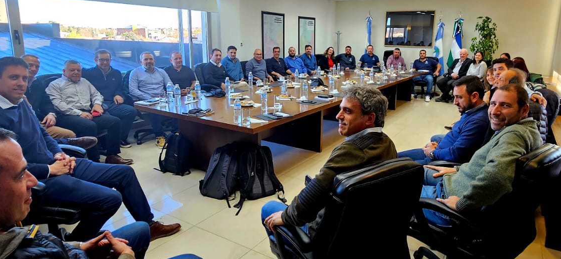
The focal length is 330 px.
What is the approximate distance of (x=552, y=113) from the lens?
8.38ft

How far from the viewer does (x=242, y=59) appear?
25.5ft

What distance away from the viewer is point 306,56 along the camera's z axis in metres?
8.17

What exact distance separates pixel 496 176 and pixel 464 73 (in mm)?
6809

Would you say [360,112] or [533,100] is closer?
[360,112]

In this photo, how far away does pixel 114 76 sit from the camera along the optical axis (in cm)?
478

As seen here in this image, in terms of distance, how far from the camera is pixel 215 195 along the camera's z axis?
117 inches

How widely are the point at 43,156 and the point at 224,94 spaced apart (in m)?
2.24

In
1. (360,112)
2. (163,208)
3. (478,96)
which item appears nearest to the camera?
(360,112)

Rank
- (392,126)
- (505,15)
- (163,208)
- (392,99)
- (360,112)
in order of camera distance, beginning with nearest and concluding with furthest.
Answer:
(360,112) → (163,208) → (392,126) → (392,99) → (505,15)

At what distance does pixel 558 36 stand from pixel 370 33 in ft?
16.6

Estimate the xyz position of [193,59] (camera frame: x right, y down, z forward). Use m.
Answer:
(-1.80, -1.52, 7.13)

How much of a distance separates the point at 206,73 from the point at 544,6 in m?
8.65

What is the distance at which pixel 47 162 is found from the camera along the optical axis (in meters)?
2.26

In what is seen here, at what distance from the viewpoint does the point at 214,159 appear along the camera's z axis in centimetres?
302

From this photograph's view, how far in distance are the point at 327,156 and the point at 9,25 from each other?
4.48 meters

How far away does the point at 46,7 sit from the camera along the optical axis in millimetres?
4879

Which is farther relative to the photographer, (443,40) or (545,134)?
(443,40)

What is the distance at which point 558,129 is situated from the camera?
8.67ft

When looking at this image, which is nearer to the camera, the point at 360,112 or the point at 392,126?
the point at 360,112

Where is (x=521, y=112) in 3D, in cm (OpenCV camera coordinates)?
(123, -9, 153)

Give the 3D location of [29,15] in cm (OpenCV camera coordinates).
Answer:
(-337, -157, 476)

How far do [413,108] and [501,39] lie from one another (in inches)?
173
